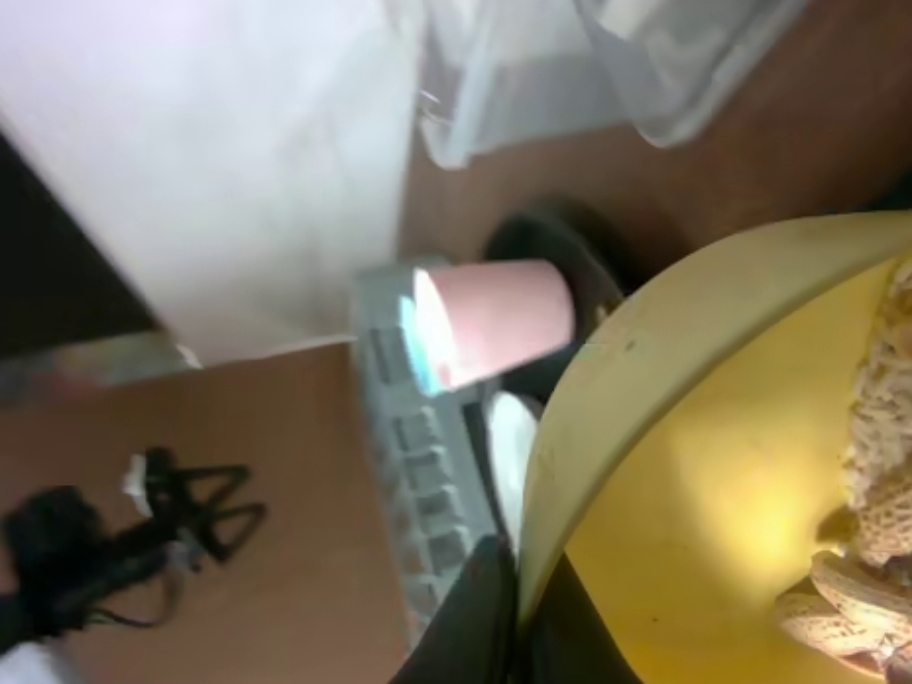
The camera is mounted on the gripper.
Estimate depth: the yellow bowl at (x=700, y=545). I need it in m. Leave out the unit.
0.135

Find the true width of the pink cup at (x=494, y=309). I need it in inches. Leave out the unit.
2.6

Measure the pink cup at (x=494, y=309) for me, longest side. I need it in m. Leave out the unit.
0.097

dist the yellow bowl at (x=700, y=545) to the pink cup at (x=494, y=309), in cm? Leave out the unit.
25.3

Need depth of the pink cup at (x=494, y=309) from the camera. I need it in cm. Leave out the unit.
37.5

